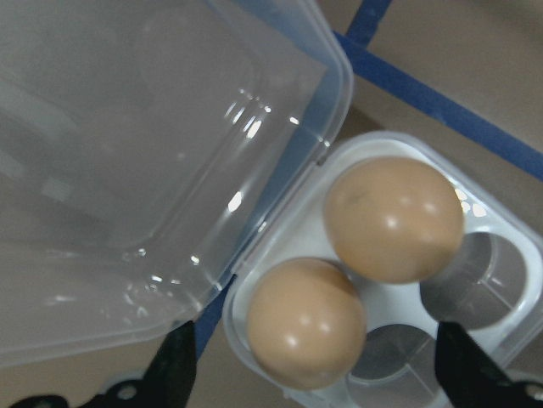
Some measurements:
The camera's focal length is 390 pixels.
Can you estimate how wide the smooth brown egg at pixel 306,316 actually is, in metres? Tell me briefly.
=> It measures about 0.039 m.
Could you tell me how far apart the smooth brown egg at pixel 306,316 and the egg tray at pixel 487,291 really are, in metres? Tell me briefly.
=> About 0.090 m, straight-line.
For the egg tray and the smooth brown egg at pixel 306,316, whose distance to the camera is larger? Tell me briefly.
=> The egg tray is the farther one.
